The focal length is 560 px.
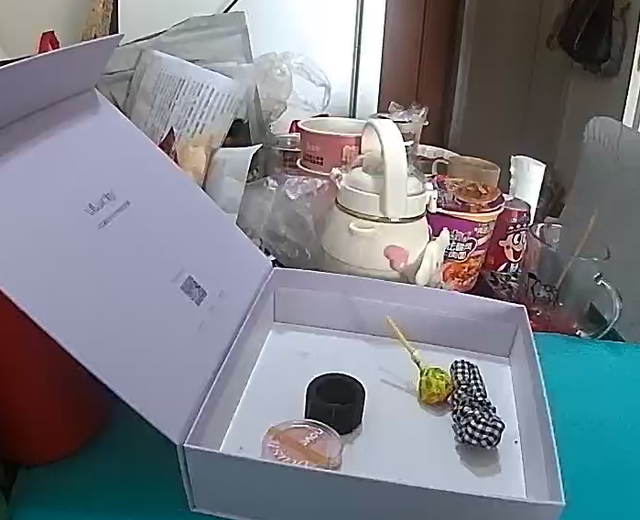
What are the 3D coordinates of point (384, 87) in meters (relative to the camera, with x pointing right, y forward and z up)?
(0.449, 3.893, 1.255)

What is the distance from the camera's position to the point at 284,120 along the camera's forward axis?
2.694ft

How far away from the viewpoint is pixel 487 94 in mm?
3466

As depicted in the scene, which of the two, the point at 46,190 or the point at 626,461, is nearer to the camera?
the point at 46,190

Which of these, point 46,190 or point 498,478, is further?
point 498,478

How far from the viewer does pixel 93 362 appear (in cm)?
28.2

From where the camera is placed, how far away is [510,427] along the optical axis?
1.311 feet

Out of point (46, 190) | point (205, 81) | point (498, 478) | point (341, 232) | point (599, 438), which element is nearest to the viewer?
point (46, 190)

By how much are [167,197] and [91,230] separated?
92 mm

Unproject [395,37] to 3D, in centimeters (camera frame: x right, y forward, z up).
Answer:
(51.8, 375.3, 159.9)

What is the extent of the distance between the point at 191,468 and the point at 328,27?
0.941m

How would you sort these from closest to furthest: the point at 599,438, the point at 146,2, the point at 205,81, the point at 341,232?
the point at 599,438 → the point at 341,232 → the point at 205,81 → the point at 146,2

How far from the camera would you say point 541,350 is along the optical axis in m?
0.497

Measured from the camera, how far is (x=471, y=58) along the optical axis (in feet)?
11.781

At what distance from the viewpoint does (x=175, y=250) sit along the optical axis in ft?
1.286

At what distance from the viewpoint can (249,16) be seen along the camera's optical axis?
3.290 feet

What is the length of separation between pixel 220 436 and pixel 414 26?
3874 mm

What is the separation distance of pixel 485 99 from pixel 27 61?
3.545m

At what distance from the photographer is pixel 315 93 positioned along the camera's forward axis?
33.05 inches

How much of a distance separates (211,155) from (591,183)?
0.764 m

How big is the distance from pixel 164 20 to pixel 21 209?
822mm

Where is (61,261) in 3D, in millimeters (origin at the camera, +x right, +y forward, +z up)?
(-149, 305, 6)

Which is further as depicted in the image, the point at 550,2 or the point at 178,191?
the point at 550,2
